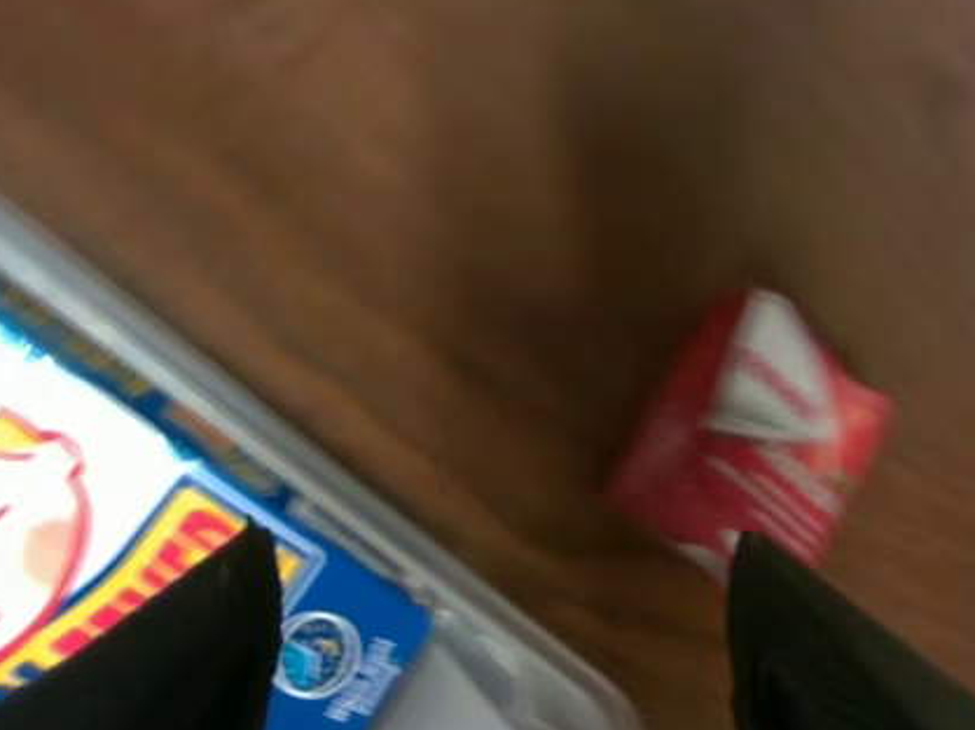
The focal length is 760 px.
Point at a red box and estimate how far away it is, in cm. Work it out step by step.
Pixel: (751, 455)
Endpoints: (694, 560), (813, 340)
Size in pixels = √((813 - 694)² + (560 - 340)²) = 250 px
Actual size ≈ 8.4 cm
Distance = focal length · actual size / size in pixels = 760 · 8.4 / 250 = 25.5 cm
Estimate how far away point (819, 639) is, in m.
0.068
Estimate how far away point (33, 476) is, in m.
0.171
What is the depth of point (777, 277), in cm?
29.3
